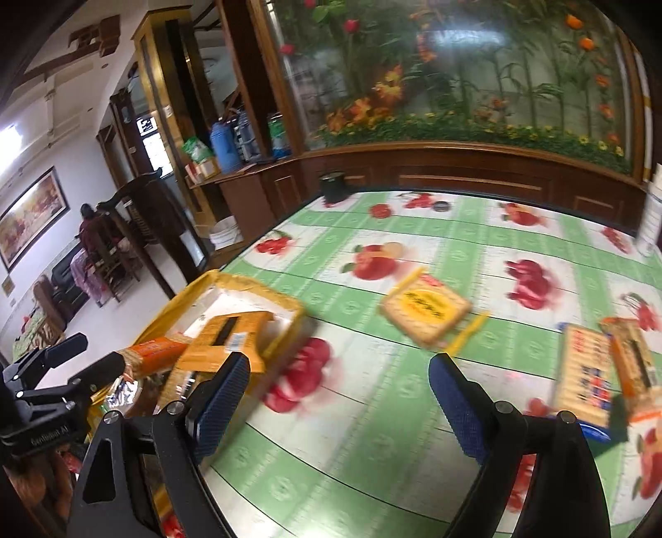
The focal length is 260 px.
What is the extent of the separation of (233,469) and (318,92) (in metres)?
1.452

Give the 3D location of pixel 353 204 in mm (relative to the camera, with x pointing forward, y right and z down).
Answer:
(506, 34, -166)

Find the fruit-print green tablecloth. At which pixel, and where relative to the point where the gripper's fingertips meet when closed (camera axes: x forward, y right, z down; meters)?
[372,455], offset (0.029, 0.025, 0.091)

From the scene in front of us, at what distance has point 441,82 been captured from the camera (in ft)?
2.504

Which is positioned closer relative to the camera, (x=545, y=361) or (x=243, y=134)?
(x=545, y=361)

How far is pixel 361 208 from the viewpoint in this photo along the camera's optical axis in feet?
1.579

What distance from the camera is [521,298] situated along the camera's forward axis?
229 millimetres

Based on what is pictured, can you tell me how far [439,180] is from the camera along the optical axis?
1.020m

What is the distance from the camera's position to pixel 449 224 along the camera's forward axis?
1.222ft

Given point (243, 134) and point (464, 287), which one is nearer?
point (464, 287)

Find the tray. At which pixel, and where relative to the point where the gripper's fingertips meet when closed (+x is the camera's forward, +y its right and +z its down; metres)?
(253,286), offset (0.169, -0.104, -0.035)

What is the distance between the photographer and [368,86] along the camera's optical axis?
89.9 cm

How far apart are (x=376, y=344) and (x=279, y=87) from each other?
1.405 meters

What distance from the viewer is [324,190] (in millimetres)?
528

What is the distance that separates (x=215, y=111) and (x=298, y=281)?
2142 millimetres

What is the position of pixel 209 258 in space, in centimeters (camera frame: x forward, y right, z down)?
(112.2, -62.2, -12.9)

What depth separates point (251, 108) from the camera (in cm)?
115.9

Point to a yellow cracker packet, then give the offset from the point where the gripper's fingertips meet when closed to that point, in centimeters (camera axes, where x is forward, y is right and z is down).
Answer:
[425,308], offset (10.3, 8.3, -1.4)

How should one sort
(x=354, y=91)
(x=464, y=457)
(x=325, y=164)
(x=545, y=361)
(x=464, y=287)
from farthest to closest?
1. (x=325, y=164)
2. (x=354, y=91)
3. (x=464, y=287)
4. (x=545, y=361)
5. (x=464, y=457)

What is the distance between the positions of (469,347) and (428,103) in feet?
3.672
